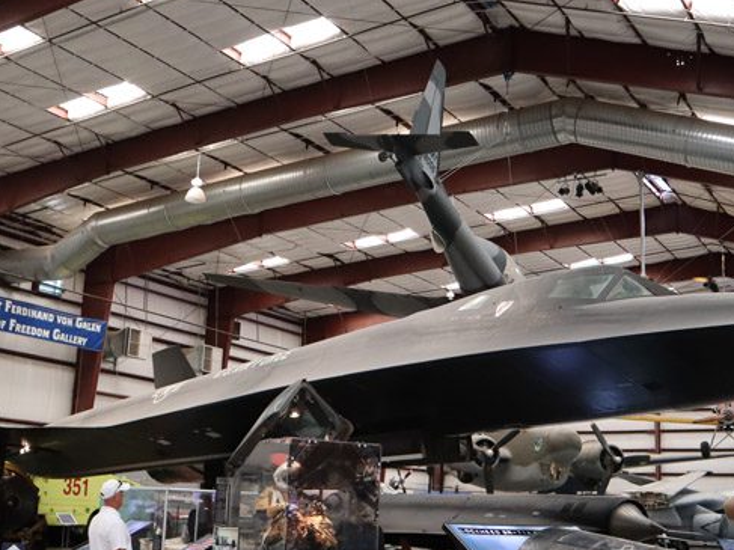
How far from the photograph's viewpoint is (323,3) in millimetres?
16105

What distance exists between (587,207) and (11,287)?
1619 centimetres

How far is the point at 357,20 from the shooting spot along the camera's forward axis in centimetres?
1666

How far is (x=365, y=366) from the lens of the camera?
27.9 ft

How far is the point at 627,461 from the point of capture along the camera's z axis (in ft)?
63.3

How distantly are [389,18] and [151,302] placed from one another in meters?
17.8

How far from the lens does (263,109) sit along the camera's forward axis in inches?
771

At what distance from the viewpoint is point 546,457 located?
16.9 metres

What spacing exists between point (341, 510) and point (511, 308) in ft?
7.16

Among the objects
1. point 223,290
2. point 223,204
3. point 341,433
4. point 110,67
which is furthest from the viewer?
point 223,290

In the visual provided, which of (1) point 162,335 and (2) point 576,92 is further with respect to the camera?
(1) point 162,335

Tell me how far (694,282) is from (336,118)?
14.0 meters

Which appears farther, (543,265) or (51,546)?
(543,265)

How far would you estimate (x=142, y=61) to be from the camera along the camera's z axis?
1789 cm

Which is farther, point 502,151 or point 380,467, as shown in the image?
point 502,151

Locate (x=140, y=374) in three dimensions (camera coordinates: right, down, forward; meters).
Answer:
(-7.49, 3.28, 31.83)

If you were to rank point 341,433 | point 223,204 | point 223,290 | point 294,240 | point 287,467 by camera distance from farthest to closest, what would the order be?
point 223,290 → point 294,240 → point 223,204 → point 341,433 → point 287,467

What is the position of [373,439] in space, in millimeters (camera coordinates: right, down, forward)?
(62, 1605, 9375)

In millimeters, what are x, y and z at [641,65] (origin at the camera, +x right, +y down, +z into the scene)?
(4739, -3622, 16220)

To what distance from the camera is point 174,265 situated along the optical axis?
29.2m

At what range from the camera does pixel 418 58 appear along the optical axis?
18.1 metres

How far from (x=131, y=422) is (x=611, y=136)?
34.3ft

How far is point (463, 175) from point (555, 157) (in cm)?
214
